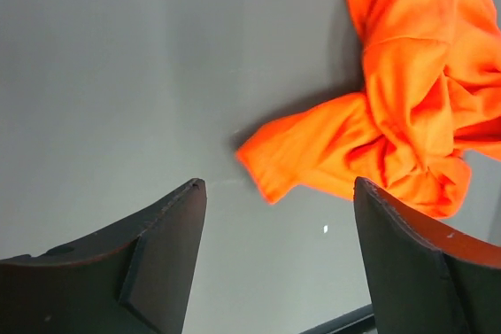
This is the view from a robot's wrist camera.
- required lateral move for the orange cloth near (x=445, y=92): right
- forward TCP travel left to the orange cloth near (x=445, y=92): 13.0 centimetres
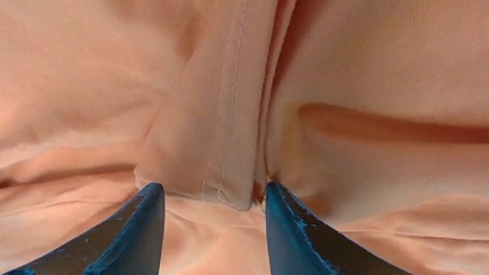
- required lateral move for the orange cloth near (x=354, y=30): right
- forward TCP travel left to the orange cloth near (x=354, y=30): 1.5 centimetres
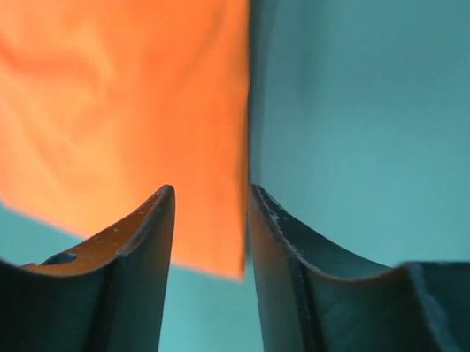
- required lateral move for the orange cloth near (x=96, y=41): left
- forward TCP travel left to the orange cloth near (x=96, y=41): 7.5 centimetres
